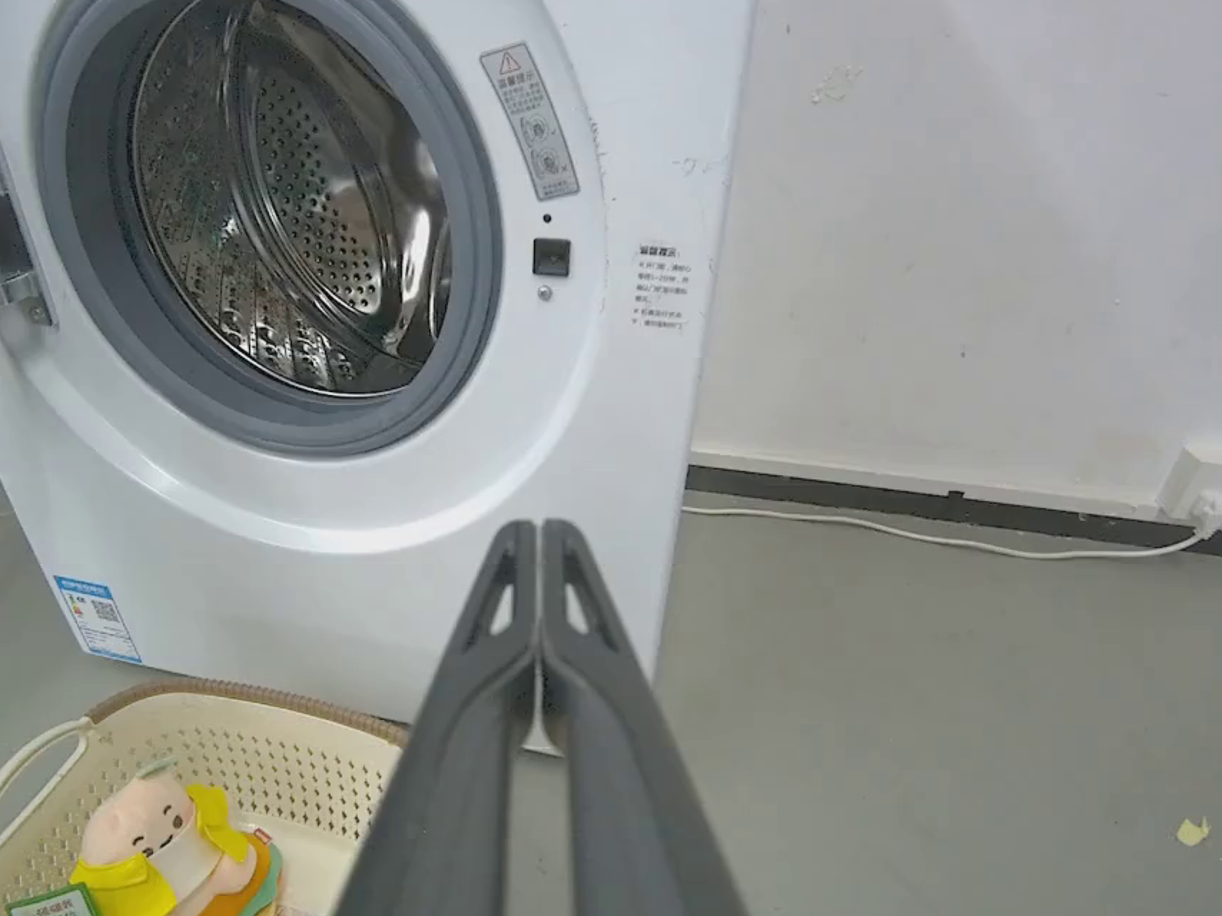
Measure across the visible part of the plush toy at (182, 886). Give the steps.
Actual span ≈ 12.8 cm
Edge pixels: (94, 904), (281, 866)
Span in the image = sqrt((281 - 94)^2 + (904 - 866)^2) = 191 px
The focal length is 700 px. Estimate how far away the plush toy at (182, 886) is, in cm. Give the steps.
Distance from the camera = focal length * actual span / span in the image = 700 * 12.8 / 191 = 46.9 cm
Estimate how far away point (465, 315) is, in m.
0.450
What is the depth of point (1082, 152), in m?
0.732
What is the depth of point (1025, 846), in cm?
60.2
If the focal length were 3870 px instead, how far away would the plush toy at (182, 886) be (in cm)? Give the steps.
Distance from the camera = focal length * actual span / span in the image = 3870 * 12.8 / 191 = 259.4 cm
